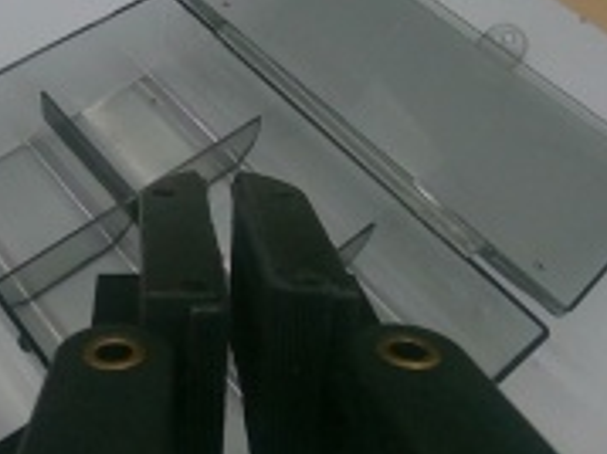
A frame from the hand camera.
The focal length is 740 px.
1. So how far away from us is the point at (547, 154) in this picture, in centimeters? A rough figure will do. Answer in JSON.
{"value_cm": 33}
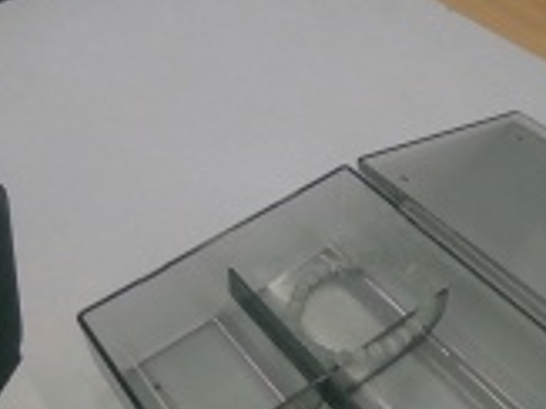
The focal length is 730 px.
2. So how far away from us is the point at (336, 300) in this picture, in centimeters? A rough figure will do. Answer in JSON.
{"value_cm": 31}
